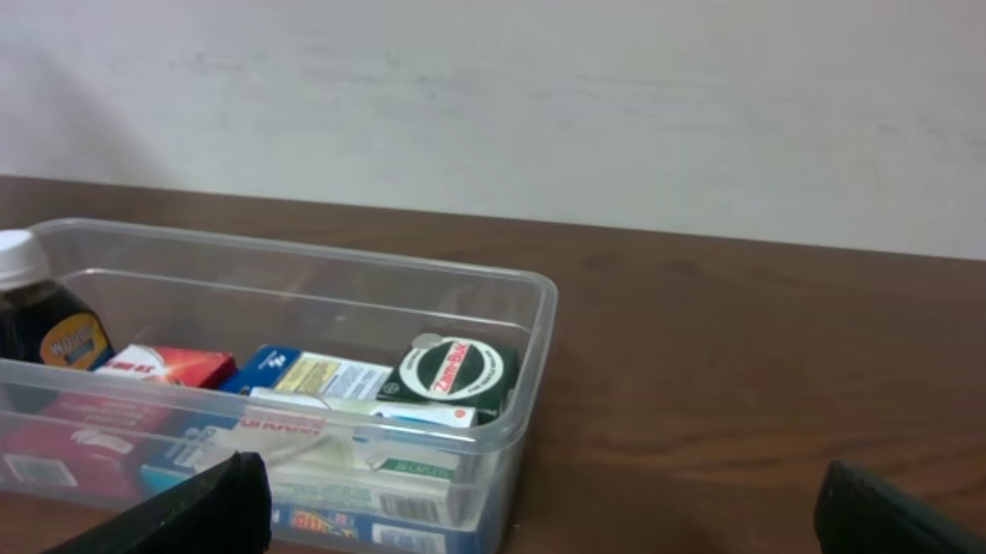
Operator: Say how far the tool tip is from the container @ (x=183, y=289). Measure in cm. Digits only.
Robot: 34.7
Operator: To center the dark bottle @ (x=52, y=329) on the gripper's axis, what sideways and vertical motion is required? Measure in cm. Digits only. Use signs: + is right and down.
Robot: -26.0, 6.4
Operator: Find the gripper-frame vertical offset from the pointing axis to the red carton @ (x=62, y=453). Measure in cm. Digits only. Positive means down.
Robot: 10.7
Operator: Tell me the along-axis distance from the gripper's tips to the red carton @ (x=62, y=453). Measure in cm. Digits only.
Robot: 13.6
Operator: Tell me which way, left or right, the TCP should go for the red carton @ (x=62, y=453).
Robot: left
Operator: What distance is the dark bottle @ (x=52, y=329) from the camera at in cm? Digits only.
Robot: 29.0
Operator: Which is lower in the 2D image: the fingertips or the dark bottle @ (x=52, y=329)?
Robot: the fingertips
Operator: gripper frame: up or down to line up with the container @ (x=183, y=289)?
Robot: down
